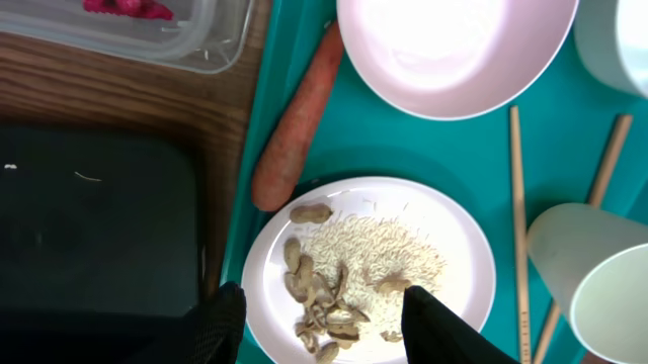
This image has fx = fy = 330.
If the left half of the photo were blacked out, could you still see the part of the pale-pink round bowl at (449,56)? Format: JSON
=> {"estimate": "yes"}
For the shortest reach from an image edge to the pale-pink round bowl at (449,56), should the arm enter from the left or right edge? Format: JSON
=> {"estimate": "right"}
